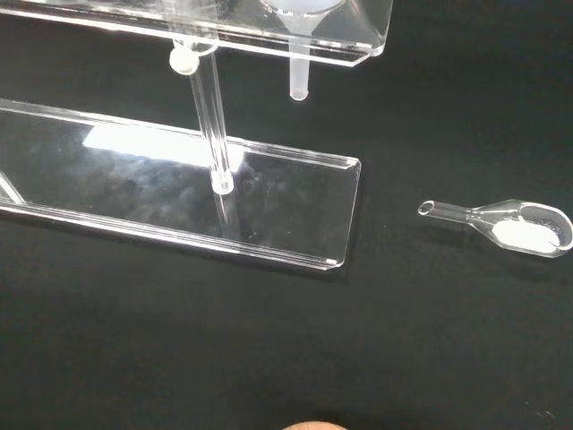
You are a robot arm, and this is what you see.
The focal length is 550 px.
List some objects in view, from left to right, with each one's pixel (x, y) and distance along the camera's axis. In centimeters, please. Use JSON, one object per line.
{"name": "clear acrylic stand", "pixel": [209, 189], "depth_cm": 41.3}
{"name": "white powder", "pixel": [524, 235], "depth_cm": 38.8}
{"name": "clear glass scoop", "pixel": [543, 230], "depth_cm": 38.8}

